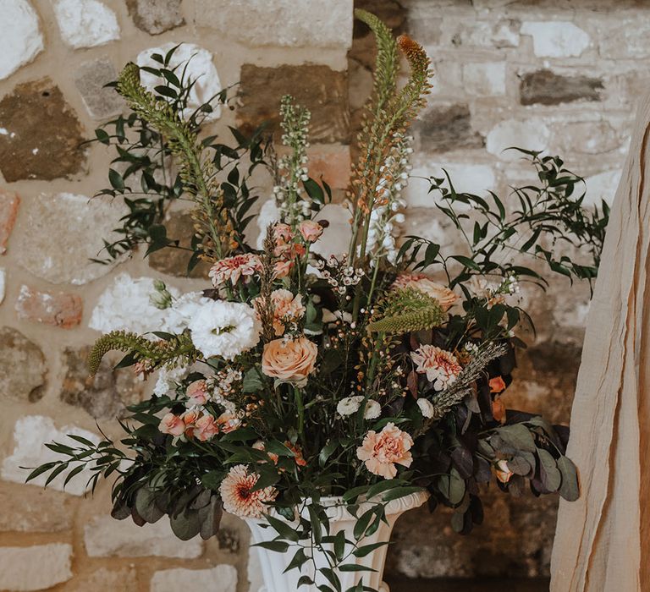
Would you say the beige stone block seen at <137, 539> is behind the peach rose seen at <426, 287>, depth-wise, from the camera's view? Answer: yes
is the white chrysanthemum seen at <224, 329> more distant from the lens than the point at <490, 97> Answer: no
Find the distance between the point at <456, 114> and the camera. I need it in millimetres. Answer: 1698 mm
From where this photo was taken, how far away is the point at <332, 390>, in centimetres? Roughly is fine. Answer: 124 cm
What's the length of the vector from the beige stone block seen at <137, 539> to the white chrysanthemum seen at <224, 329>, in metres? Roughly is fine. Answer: 0.57 m
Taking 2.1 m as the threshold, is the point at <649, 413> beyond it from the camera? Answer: no
